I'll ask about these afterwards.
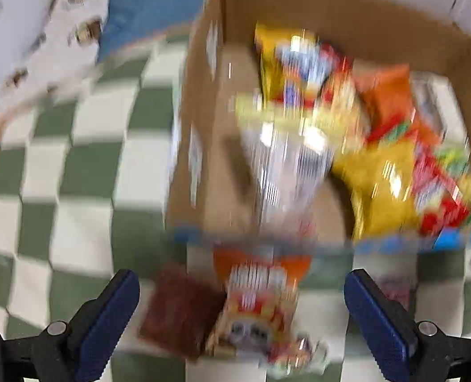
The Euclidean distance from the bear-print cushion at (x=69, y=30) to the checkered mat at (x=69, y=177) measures 102.5 centimeters.
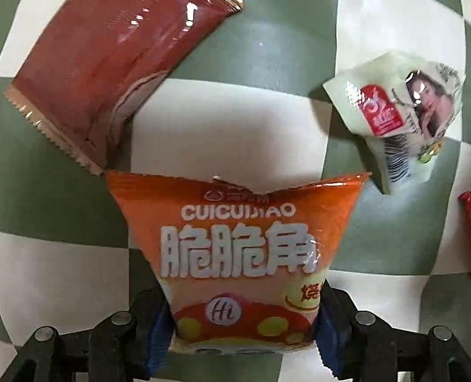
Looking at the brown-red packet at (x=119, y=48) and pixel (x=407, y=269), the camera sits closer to the brown-red packet at (x=119, y=48).
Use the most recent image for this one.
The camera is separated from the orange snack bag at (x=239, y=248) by 7.7 centimeters.
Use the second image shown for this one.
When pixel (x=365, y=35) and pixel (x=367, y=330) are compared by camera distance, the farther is pixel (x=365, y=35).
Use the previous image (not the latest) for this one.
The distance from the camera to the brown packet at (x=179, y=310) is 23.0 centimeters.
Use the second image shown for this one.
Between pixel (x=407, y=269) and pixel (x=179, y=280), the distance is 10.1 centimeters.
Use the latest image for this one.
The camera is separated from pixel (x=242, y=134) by 9.5 centimeters.
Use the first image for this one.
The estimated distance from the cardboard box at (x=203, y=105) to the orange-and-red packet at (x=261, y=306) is 17.9 centimeters.
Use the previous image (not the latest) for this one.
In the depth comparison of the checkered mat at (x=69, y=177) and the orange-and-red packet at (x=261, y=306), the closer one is the orange-and-red packet.
